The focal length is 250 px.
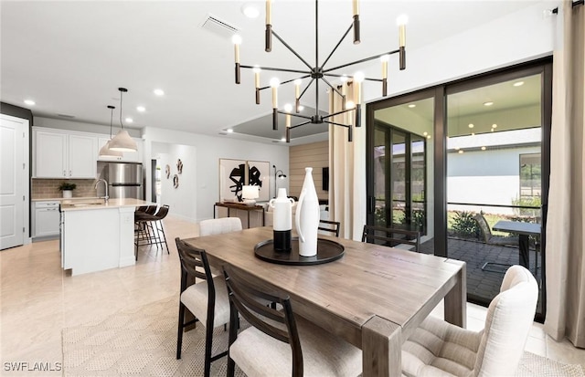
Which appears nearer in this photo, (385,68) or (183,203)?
(385,68)

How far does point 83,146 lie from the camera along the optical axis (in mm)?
5766

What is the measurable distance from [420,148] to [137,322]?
3457mm

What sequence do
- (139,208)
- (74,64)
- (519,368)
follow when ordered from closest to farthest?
(519,368) < (74,64) < (139,208)

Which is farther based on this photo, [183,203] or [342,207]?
[183,203]

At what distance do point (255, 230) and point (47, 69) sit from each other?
11.2 feet

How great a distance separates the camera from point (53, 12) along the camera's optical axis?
2156mm

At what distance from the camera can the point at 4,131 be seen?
4.50 meters

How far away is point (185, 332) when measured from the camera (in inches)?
83.1

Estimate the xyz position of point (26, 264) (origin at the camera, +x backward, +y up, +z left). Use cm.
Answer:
(-381, -115, 401)

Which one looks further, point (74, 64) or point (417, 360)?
point (74, 64)

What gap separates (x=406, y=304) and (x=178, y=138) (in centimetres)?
709

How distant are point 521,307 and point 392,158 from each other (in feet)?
8.64

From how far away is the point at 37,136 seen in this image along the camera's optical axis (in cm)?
523

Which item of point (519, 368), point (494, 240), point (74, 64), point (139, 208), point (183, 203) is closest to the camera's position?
point (519, 368)

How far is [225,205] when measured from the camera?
20.3ft

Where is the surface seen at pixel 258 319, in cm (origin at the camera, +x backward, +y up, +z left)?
(-108, -56, 15)

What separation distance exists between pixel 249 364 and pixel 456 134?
9.43ft

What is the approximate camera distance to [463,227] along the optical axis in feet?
8.91

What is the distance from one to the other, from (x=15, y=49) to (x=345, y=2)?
3.49 m

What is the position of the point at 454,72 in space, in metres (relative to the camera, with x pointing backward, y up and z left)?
(-2.53, 1.16, -1.62)

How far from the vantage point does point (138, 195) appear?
6.41m

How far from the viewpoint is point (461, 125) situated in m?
2.70
